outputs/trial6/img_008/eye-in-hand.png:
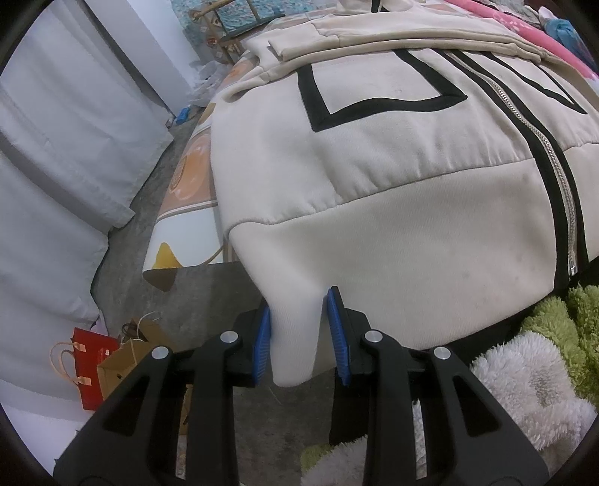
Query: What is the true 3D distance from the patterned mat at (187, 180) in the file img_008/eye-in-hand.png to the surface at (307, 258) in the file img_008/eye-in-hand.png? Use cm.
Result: 14
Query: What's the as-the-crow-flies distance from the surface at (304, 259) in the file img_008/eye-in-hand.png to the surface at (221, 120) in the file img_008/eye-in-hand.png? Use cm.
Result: 15
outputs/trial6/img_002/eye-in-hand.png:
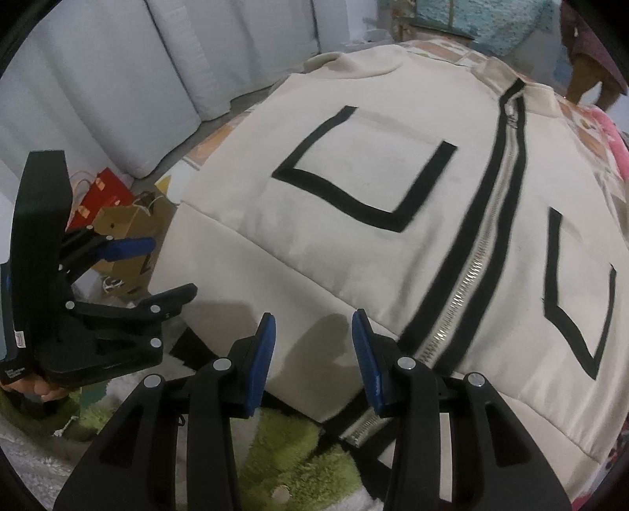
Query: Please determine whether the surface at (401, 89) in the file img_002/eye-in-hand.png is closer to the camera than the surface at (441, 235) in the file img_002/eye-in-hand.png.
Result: nope
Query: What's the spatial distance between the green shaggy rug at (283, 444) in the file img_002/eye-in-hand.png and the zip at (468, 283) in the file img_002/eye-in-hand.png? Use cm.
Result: 17
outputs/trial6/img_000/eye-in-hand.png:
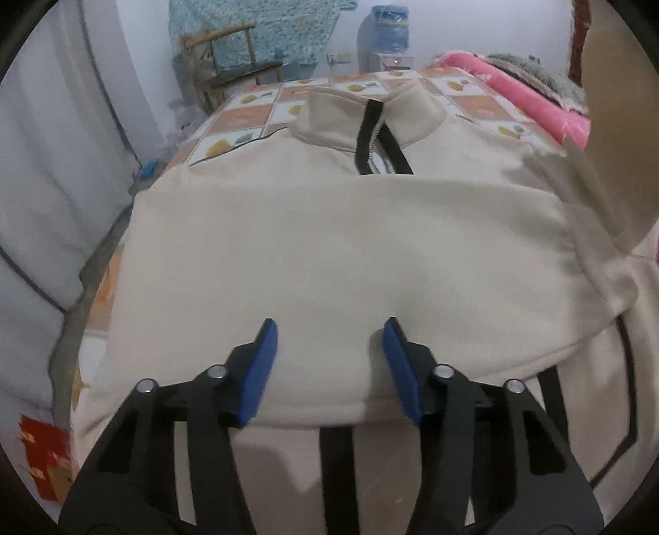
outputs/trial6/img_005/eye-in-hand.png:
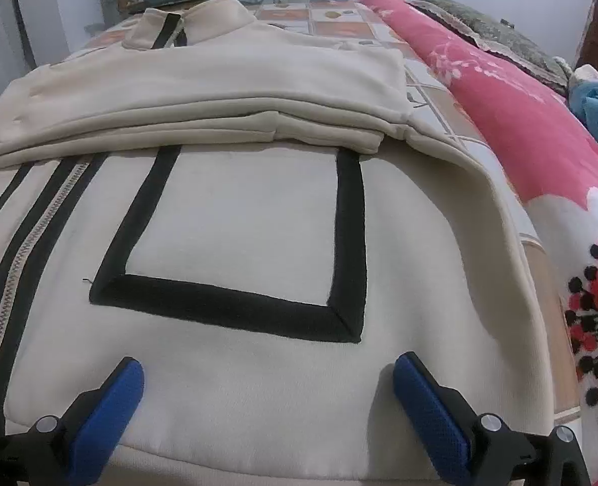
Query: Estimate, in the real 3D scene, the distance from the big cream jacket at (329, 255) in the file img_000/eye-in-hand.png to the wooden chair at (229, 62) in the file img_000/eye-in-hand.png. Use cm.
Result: 198
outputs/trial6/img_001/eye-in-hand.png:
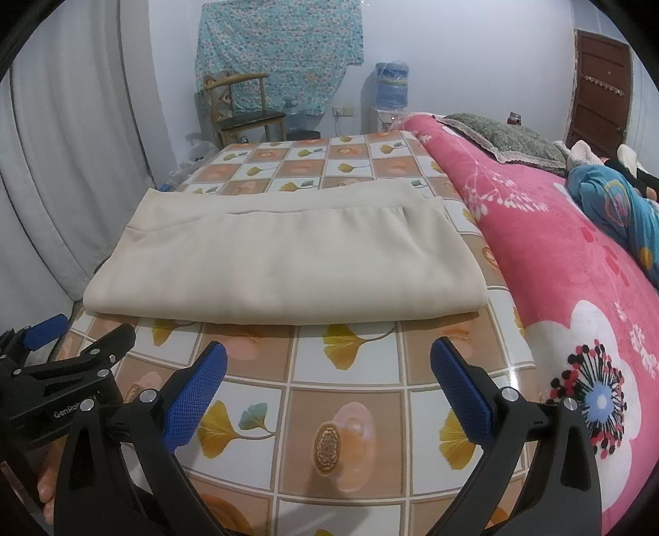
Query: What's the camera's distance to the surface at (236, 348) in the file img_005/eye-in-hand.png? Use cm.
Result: 11
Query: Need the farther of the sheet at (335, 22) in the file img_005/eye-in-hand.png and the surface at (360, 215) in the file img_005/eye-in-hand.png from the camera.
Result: sheet at (335, 22) in the file img_005/eye-in-hand.png
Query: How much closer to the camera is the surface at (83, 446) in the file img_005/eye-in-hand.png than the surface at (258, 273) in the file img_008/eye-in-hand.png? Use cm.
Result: 6
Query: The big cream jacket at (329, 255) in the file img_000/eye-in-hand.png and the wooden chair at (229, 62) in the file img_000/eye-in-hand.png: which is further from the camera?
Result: wooden chair
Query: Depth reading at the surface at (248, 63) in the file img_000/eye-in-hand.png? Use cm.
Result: 131
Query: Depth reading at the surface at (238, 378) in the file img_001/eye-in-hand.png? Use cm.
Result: 20
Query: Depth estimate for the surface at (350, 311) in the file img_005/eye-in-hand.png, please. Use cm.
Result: 12
